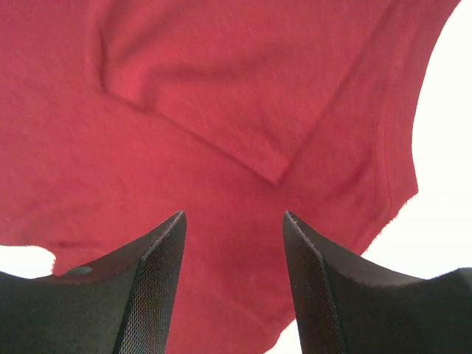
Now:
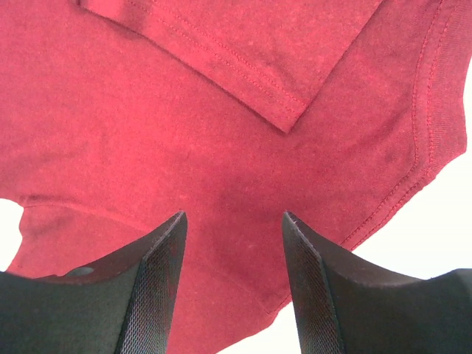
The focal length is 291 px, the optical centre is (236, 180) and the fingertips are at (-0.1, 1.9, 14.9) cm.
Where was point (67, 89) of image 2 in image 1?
[92, 154]
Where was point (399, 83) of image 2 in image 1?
[361, 142]
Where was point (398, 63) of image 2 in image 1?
[359, 127]
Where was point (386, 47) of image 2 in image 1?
[349, 116]
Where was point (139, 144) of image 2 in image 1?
[153, 196]
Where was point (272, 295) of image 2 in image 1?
[273, 319]
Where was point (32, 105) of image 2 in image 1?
[62, 167]
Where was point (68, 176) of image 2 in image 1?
[92, 225]
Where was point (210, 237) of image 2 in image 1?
[217, 272]
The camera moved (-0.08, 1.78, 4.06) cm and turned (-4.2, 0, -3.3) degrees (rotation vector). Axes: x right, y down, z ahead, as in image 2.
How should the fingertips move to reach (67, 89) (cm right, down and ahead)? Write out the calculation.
Same point in image 1: (92, 154)
Lens distortion: small
With the camera's turn undone = (92, 154) rotated by (4.2, 0, 3.3) degrees = (93, 124)
Parallax in y = 124 - 89 = 35 px
Pixels from centre = 124 - 180 = -56 px
Depth = (focal length * move down - pixels from centre * move ahead) / parallax = (291 * 1.78 - (-56) * 4.06) / 35 = (517.98 - (-227.36)) / 35 = 745.34 / 35 = 21.3 cm
Right of the camera = (x - centre x) * depth / focal length = (67 - 236) * 21.3 / 291 = -12.4 cm
Down from the camera = (y - centre y) * depth / focal length = (89 - 180) * 21.3 / 291 = -6.7 cm
From the fingertips = (right, down, depth) - fingertips = (-12.4, -6.7, 21.3) - (-0.1, 1.9, 14.9) = (-12.3, -8.6, 6.4) cm
Between the fingers? no
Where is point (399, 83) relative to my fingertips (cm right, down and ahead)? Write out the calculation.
Same point in image 1: (361, 142)
Lens distortion: small
With the camera's turn undone = (361, 142) rotated by (4.2, 0, 3.3) degrees = (365, 127)
Parallax in y = 127 - 83 = 44 px
Pixels from centre = 127 - 180 = -53 px
Depth = (focal length * move down - pixels from centre * move ahead) / parallax = (291 * 1.78 - (-53) * 4.06) / 44 = (517.98 - (-215.18)) / 44 = 733.16 / 44 = 16.7 cm
Right of the camera = (x - centre x) * depth / focal length = (399 - 236) * 16.7 / 291 = 9.4 cm
Down from the camera = (y - centre y) * depth / focal length = (83 - 180) * 16.7 / 291 = -5.6 cm
From the fingertips = (right, down, depth) - fingertips = (9.4, -5.6, 16.7) - (-0.1, 1.9, 14.9) = (9.5, -7.5, 1.8) cm
Between the fingers? no
